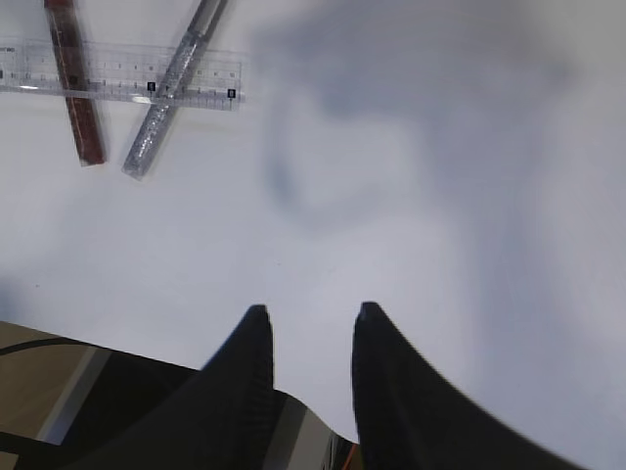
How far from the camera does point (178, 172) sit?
0.315m

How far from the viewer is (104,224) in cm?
32.8

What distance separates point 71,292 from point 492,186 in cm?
29.1

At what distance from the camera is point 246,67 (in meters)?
0.297

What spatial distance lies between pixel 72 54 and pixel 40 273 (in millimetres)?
152

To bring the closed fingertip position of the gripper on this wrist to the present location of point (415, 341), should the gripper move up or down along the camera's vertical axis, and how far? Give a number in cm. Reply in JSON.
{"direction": "down", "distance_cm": 5.6}

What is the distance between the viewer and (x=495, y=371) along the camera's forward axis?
313 mm

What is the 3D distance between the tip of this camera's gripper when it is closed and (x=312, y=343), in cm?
21.3

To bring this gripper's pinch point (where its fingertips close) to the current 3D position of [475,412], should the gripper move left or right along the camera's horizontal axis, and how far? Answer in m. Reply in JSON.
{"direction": "right", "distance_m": 0.026}

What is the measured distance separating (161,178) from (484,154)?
0.205 meters

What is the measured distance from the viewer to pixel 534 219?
0.961ft

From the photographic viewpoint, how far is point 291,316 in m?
0.324

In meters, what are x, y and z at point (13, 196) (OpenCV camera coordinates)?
(-0.207, -0.014, 0.332)

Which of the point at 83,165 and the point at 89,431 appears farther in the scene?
the point at 89,431

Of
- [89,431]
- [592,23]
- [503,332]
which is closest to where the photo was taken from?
[592,23]

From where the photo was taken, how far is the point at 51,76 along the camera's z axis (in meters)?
0.309

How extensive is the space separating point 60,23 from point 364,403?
0.301 meters

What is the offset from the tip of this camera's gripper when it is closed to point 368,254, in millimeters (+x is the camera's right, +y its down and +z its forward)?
(35, -1, 188)

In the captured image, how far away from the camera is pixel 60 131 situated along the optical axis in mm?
319

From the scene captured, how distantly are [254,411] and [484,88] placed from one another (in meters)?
0.248

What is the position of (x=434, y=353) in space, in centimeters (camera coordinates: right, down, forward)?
(7.8, 9.0, 31.6)

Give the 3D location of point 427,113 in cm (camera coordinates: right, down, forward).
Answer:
(6.8, -6.2, 28.9)

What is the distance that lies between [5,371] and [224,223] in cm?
132.2

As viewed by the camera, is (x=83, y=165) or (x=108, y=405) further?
(x=108, y=405)

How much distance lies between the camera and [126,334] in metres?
0.341

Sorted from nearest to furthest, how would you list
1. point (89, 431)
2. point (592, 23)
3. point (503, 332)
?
1. point (592, 23)
2. point (503, 332)
3. point (89, 431)

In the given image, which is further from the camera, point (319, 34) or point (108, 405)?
point (108, 405)
